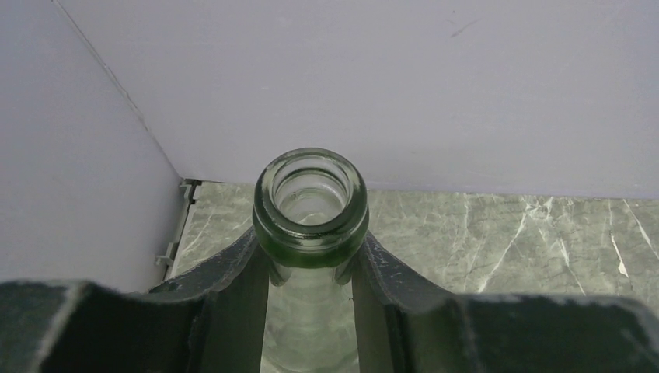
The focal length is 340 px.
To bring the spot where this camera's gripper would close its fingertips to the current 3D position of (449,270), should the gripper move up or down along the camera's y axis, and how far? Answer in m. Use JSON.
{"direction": "down", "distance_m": 0.074}

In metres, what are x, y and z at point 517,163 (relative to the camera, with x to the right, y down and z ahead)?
(0.214, -0.028, 0.376)

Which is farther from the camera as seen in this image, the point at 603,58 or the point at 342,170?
the point at 603,58

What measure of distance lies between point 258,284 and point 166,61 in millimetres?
275

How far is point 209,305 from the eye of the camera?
63 millimetres

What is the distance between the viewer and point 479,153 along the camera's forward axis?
1.210 feet

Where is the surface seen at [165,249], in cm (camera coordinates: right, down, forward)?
(-20.7, 7.8, 42.5)

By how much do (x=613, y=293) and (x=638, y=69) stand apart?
0.232 meters

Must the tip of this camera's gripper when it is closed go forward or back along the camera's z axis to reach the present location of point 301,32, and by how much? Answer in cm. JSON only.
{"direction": "forward", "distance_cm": 11.8}

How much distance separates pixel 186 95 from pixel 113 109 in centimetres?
7.1

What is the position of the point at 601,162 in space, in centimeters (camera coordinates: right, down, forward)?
(30.0, -2.8, 36.5)

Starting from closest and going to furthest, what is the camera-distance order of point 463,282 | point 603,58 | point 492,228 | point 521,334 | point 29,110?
1. point 521,334
2. point 29,110
3. point 603,58
4. point 463,282
5. point 492,228

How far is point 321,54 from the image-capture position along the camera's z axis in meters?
0.283

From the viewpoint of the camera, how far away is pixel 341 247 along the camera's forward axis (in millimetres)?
105

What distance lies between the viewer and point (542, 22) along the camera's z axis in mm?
243

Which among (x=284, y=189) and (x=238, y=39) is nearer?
(x=284, y=189)

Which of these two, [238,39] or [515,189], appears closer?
[238,39]

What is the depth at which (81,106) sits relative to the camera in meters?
0.288

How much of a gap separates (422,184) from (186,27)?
306mm

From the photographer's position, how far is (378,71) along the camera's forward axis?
293 mm

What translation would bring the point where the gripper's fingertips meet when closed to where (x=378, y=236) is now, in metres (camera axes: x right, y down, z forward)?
(0.065, 0.039, 0.249)

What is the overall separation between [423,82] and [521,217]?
22.3 centimetres

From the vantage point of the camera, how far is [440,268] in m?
0.376

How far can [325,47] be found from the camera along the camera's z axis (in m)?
0.277

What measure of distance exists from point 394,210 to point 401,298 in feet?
1.158

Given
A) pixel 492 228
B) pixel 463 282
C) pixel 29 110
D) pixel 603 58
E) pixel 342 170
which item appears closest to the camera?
pixel 342 170

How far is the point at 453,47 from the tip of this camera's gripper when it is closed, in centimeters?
20.5
